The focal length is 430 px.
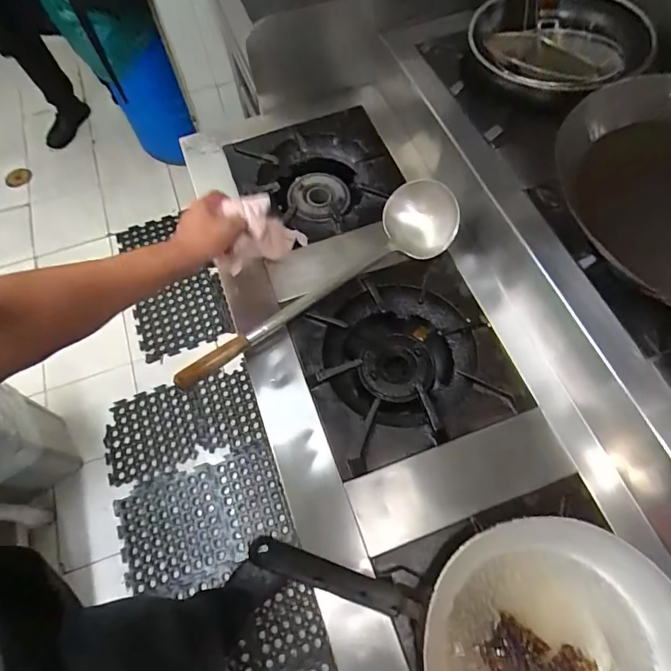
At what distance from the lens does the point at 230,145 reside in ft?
2.744

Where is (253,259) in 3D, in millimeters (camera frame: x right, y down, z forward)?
(-137, -127, 726)

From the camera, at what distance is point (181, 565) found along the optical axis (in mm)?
1233

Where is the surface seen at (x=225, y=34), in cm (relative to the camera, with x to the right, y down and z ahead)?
(-25.8, -70.4, 101.5)

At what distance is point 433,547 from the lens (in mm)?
553

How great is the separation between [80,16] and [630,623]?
5.716ft

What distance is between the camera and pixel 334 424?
2.023 ft

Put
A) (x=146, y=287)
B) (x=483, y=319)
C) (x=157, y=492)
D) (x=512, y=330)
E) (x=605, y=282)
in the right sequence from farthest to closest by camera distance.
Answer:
(x=157, y=492)
(x=512, y=330)
(x=483, y=319)
(x=605, y=282)
(x=146, y=287)

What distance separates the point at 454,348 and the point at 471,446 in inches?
6.56

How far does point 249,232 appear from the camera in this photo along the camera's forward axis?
659 millimetres

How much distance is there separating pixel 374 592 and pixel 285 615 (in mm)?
910

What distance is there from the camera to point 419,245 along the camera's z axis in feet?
2.395

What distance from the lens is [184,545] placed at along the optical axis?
1.257 metres

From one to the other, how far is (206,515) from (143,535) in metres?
0.181

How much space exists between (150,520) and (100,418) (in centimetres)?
37.3

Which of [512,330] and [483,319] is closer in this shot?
[483,319]

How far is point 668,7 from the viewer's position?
86.8 centimetres

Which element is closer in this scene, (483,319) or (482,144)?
(483,319)

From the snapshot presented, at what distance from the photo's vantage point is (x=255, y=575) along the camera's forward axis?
1.161m

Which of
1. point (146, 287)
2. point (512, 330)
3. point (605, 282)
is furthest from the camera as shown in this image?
point (512, 330)

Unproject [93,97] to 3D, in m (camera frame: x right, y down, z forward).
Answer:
(-1.028, -1.011, 1.839)

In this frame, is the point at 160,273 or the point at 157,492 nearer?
the point at 160,273

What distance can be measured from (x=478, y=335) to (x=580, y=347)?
166mm
